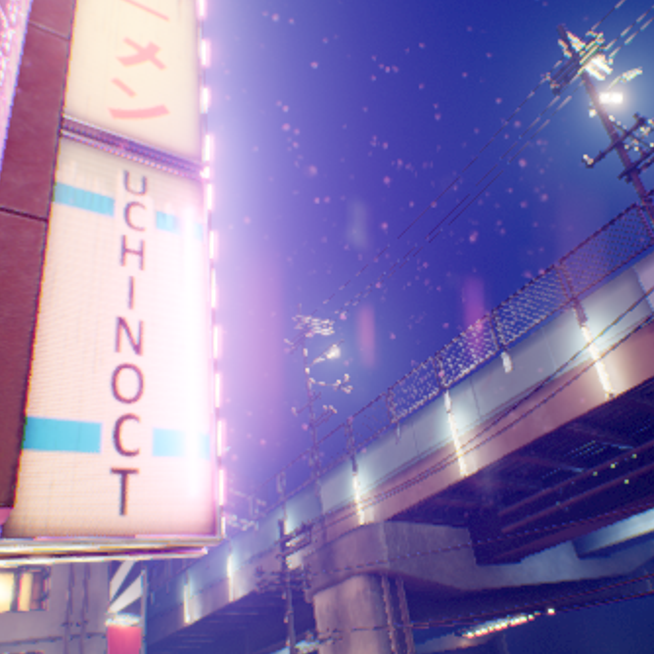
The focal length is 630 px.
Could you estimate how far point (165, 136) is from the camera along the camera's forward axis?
246 inches

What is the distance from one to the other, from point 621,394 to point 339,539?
10552 millimetres

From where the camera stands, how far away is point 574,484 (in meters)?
17.7

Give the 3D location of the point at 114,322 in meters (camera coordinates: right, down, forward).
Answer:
(-1.53, -0.03, 4.93)

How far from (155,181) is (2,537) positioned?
3227 millimetres

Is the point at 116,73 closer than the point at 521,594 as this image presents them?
Yes

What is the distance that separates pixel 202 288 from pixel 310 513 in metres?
19.3

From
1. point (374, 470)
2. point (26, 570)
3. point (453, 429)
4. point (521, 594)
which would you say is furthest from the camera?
point (26, 570)

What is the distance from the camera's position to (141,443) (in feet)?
14.9

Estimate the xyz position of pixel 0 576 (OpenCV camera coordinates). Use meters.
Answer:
(-11.86, 9.33, 25.26)

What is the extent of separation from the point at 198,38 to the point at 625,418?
43.2 feet

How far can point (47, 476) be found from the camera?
414 cm

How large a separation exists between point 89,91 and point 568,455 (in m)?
15.5

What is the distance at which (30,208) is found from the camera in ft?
13.4

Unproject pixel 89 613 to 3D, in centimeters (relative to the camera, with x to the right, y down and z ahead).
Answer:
(-884, 1099, 2543)

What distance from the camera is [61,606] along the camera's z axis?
25.2 meters

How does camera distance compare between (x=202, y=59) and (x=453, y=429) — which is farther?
(x=453, y=429)

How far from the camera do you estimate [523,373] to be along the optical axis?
51.6 ft

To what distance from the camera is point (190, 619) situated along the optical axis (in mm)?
30864

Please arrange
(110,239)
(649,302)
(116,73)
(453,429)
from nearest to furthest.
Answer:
(110,239)
(116,73)
(649,302)
(453,429)

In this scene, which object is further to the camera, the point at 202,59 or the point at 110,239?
the point at 202,59

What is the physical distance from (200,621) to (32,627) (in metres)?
9.92

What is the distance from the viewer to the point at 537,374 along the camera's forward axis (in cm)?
1531
